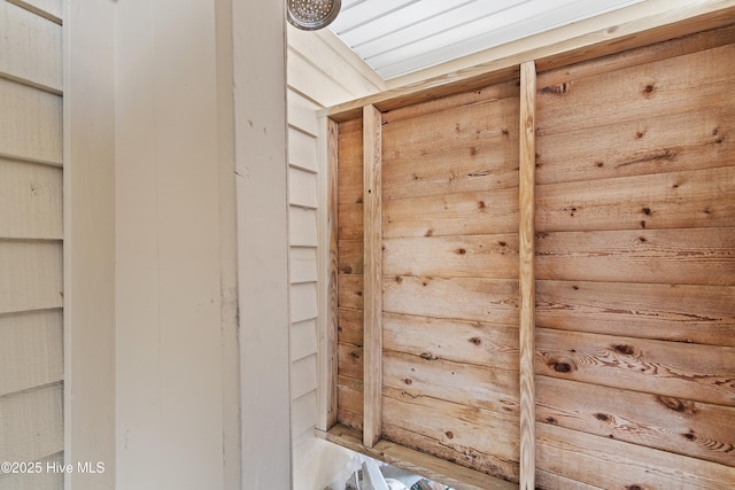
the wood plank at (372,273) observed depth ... 1636 mm
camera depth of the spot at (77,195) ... 792 mm
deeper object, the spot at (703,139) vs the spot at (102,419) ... The spot at (703,139)
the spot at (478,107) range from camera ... 1488 mm
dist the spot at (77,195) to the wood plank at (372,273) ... 1093 mm
